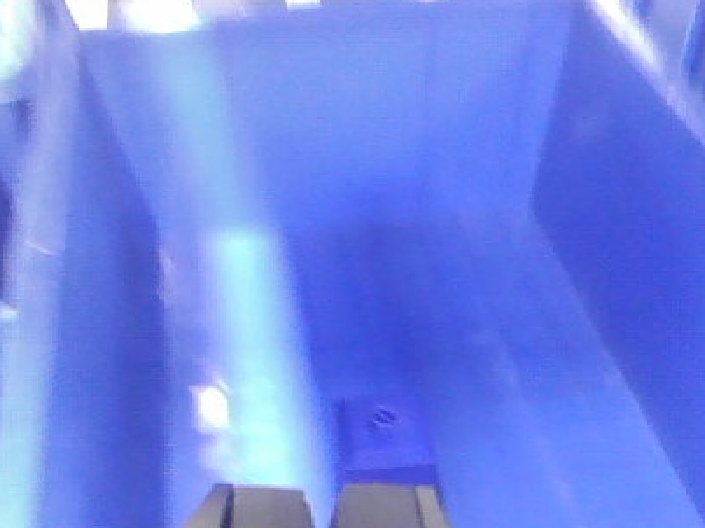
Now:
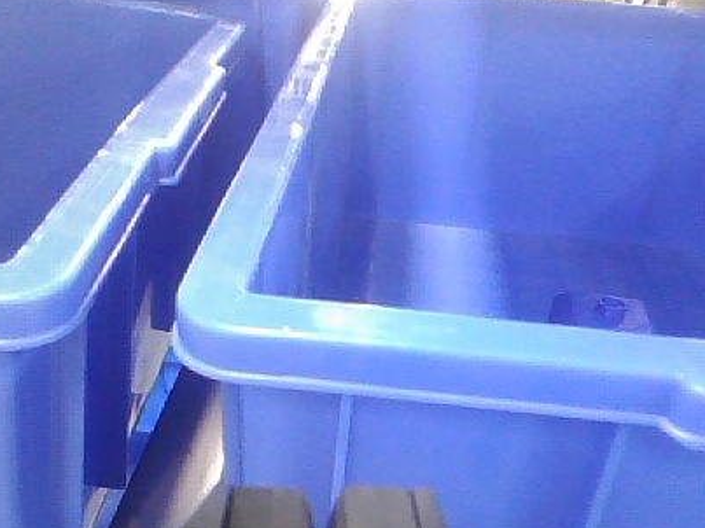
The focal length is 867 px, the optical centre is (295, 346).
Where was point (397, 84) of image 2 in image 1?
[147, 120]
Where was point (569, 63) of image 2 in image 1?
[316, 68]
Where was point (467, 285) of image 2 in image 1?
[266, 318]
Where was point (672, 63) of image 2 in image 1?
[417, 50]
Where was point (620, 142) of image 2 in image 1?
[383, 131]
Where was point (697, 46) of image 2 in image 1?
[437, 29]
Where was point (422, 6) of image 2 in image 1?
[150, 40]
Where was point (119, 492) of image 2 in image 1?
out of view
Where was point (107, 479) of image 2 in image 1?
out of view
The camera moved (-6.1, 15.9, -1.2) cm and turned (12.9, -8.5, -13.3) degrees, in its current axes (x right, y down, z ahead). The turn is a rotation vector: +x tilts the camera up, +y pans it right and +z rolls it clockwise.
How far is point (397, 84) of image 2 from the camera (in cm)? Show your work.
In image 1: (147, 120)
Lens distortion: small
With the camera's turn undone = (147, 120) rotated by (-12.9, 8.5, 13.3) degrees = (310, 308)
Parallax in y = 308 - 84 = 224 px
Pixels from centre = 308 - 346 = -38 px
Depth = (focal length * move down - pixels from centre * move ahead) / parallax = (867 * 15.9 - (-38) * (-1.2)) / 224 = (13785.3 - 45.6) / 224 = 13739.7 / 224 = 61.3 cm
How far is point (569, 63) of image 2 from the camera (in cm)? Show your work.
In image 1: (316, 68)
Lens distortion: small
With the camera's turn undone = (316, 68) rotated by (-12.9, 8.5, 13.3) degrees = (482, 294)
Parallax in y = 294 - 63 = 231 px
Pixels from centre = 294 - 346 = -52 px
Depth = (focal length * move down - pixels from centre * move ahead) / parallax = (867 * 15.9 - (-52) * (-1.2)) / 231 = (13785.3 - 62.4) / 231 = 13722.9 / 231 = 59.4 cm
